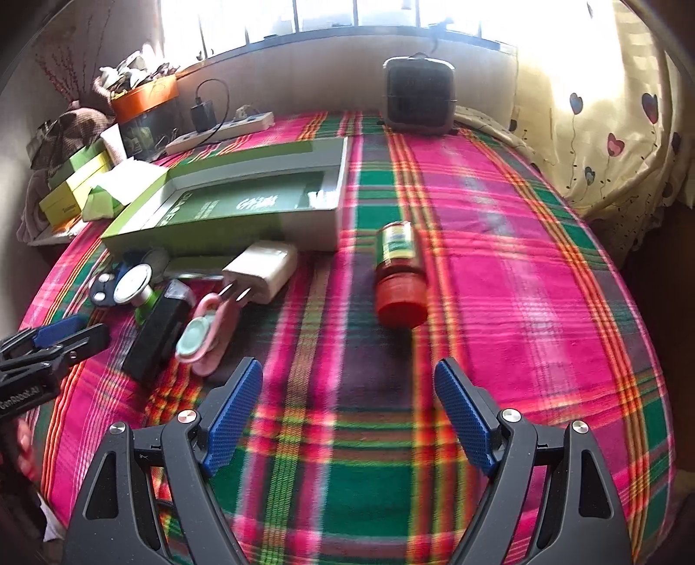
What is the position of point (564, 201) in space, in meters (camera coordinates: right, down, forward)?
(0.269, -0.111, 0.233)

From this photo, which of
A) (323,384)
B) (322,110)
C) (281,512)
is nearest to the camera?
(281,512)

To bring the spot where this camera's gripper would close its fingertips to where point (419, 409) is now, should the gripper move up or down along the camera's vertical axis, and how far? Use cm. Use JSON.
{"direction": "down", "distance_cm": 1.9}

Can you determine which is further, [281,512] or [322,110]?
[322,110]

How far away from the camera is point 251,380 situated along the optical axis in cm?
9.8

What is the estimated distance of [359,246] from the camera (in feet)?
0.618

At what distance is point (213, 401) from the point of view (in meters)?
0.076

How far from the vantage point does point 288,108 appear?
1.767 feet

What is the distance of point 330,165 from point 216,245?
160mm

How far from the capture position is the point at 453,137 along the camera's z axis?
0.367m

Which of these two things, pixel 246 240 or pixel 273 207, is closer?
pixel 246 240

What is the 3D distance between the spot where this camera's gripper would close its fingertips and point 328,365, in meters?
0.011

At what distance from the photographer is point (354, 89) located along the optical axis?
0.487 m

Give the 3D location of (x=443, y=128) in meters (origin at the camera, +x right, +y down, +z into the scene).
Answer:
(0.155, -0.261, 0.348)

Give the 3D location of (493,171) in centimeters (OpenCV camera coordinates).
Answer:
(18.7, -15.3, 27.6)

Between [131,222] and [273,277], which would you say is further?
[131,222]

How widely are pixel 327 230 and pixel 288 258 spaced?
3.3 centimetres

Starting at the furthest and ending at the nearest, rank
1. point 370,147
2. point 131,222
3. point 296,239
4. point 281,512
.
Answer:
point 370,147 → point 131,222 → point 296,239 → point 281,512

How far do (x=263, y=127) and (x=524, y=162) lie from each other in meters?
0.479

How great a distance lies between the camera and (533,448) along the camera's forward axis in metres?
0.051

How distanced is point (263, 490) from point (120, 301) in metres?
0.144

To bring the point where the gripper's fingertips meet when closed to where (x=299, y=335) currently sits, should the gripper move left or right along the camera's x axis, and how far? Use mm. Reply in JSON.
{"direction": "left", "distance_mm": 27}

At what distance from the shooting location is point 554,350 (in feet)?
0.400

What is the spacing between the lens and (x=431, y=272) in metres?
0.168

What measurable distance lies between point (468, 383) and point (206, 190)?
0.324 m

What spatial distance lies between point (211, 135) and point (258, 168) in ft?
0.969

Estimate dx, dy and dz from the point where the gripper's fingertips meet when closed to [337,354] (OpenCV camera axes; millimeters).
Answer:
(-6, -4, 7)
